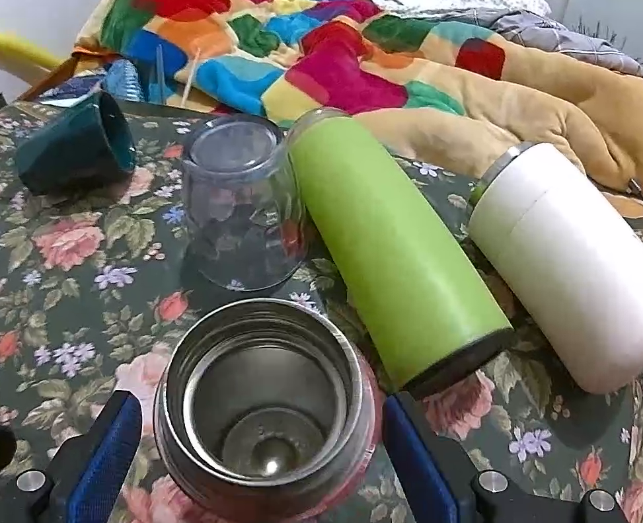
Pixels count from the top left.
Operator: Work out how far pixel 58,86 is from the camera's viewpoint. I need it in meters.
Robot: Around 0.608 m
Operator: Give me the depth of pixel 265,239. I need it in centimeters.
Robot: Around 21.5 cm
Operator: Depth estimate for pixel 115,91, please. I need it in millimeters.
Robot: Around 528 mm
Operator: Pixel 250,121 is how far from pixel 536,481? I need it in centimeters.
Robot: Around 24.9 cm
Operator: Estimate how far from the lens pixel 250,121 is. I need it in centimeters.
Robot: Around 20.5 cm
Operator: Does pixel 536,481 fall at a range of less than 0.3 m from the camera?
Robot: Yes
